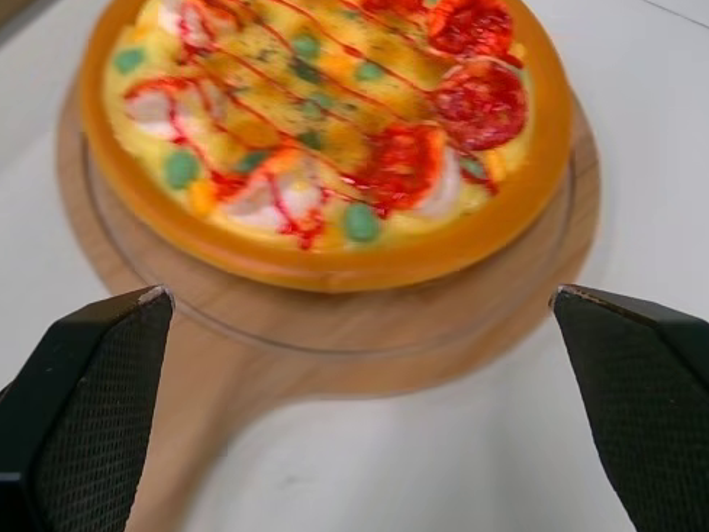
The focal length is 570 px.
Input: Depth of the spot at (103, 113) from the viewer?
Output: The spot at (103, 113) sits 0.170 m from the camera.
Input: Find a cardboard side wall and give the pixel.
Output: I can't spot any cardboard side wall.
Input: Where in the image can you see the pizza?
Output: (322, 87)
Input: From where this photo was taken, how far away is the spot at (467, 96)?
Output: Relative to the camera, the spot at (467, 96) sits at a depth of 0.189 m.
